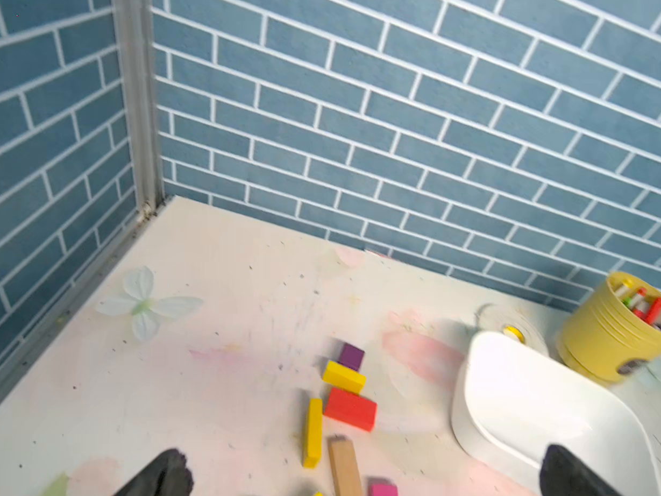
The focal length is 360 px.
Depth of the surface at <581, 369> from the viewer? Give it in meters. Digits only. 0.521
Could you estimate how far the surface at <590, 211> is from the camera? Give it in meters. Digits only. 0.578
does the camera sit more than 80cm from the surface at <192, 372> No.
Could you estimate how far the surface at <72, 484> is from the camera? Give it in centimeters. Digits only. 34.1
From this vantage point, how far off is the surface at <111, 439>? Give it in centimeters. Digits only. 37.1
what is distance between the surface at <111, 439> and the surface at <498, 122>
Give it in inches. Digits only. 23.1
